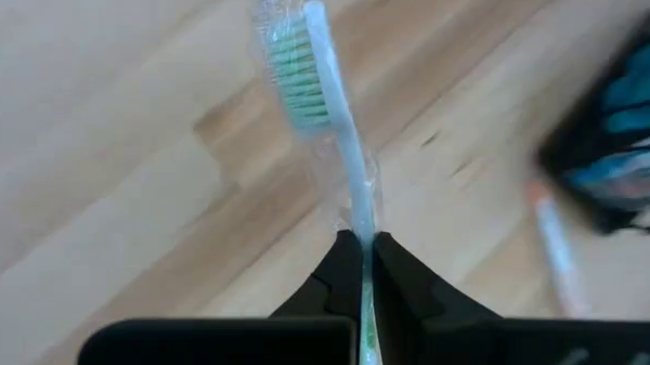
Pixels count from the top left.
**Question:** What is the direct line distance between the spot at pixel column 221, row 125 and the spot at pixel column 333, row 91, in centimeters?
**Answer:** About 10.0 centimeters.

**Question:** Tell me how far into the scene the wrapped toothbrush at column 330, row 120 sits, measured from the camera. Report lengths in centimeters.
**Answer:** Roughly 11.6 centimeters.

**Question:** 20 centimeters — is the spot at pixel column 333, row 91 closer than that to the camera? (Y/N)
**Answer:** Y

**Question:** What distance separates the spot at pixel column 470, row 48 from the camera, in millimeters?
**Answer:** Around 220 millimeters.

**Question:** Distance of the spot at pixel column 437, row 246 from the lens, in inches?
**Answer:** Close to 8.5 inches.

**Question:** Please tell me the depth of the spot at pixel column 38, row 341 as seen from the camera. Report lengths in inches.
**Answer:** It's roughly 7.0 inches from the lens.

